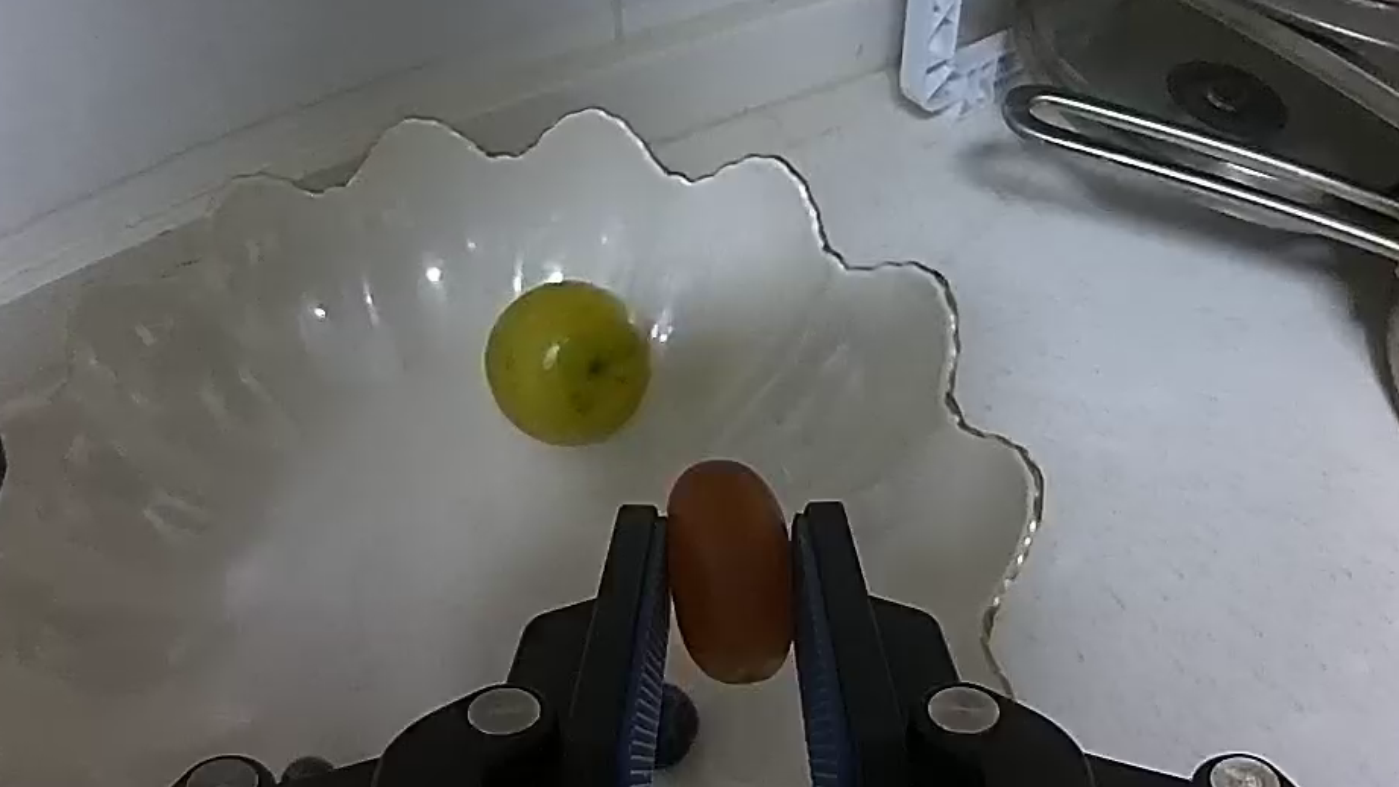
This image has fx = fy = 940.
Query: After a quarter turn to the left, which edge would the white scalloped bowl seen at x=271, y=526 be closer to, the bottom or top?
Result: bottom
Query: If this photo were printed as a transparency, would the white scalloped bowl seen at x=271, y=526 appear on the right or left when viewed face-down?
Result: right
